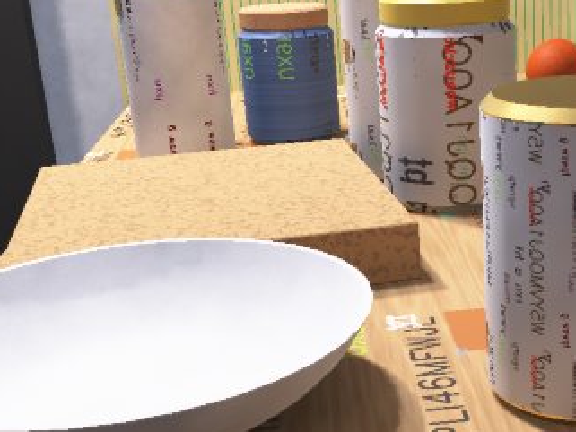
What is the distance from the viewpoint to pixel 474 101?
57.3cm

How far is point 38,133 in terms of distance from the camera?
195.7cm

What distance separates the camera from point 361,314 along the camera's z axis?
354 mm

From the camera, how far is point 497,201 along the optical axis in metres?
0.334

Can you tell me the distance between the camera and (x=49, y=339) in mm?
430

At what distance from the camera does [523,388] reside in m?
0.342
